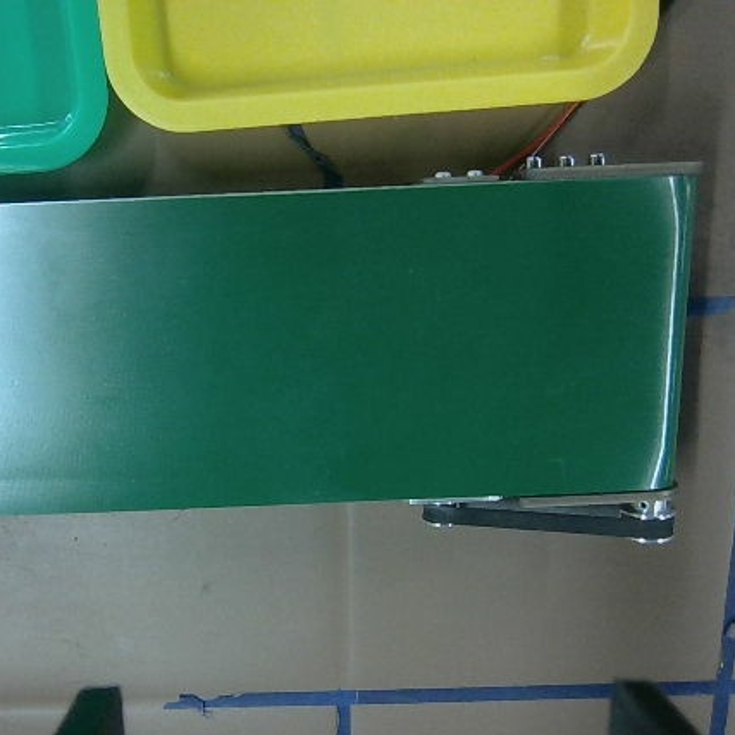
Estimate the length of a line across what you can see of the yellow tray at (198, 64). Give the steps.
True size ≈ 25.2 cm
Opposite edges: (107, 65), (637, 65)
Apparent size = 637 - 107 = 530 px
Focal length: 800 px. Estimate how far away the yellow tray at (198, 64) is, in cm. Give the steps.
Distance from the camera = focal length × true size / apparent size = 800 × 25.2 / 530 = 38.0 cm
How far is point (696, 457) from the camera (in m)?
0.460
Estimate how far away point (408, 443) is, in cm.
38.2
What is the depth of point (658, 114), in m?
0.413
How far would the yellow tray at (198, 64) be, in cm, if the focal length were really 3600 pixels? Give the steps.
Distance from the camera = focal length × true size / apparent size = 3600 × 25.2 / 530 = 171.2 cm
